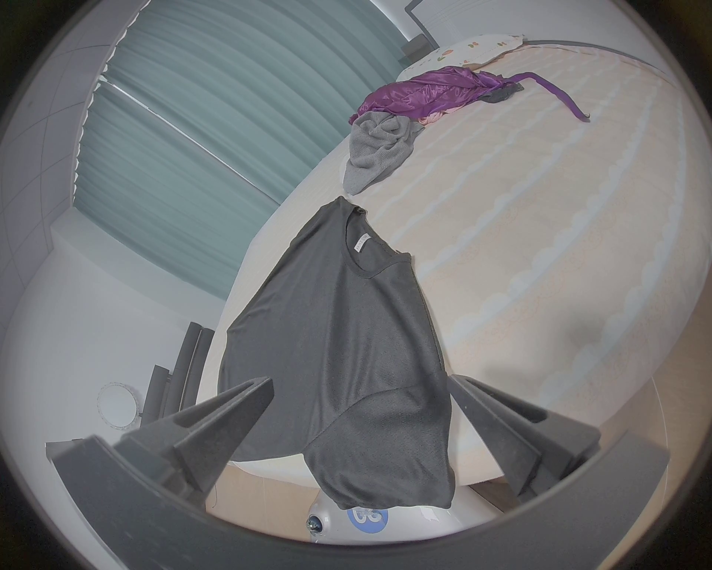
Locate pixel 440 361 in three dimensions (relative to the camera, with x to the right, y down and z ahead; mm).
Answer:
(68, 61, 139)

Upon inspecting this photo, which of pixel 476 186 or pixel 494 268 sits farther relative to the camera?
pixel 476 186

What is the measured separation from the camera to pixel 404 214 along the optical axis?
0.267m

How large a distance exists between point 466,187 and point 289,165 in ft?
5.243

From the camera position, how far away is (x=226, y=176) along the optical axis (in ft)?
4.334

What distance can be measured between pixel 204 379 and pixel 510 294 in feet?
3.438

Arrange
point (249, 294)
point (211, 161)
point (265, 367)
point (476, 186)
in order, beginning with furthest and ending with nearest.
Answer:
point (211, 161), point (249, 294), point (265, 367), point (476, 186)

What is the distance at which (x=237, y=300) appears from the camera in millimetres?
758

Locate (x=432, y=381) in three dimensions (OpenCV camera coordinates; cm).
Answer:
(6.0, 7.5, 13.4)

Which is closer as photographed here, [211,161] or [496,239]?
[496,239]

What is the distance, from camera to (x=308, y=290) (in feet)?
1.117

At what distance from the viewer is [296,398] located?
23.0cm

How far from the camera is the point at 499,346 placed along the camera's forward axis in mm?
120

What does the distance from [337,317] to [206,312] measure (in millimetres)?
2775

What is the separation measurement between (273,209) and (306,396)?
176.1 centimetres

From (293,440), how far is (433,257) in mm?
282

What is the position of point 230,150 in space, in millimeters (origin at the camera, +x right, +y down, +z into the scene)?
(-1014, -1082, 1179)

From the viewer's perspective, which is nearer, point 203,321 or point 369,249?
point 369,249

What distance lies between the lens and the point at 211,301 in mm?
2283

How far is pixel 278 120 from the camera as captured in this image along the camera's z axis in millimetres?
1111

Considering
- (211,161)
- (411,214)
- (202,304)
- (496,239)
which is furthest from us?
(202,304)

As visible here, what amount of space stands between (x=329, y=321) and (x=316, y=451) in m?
0.161

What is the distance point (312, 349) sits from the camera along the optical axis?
0.258m
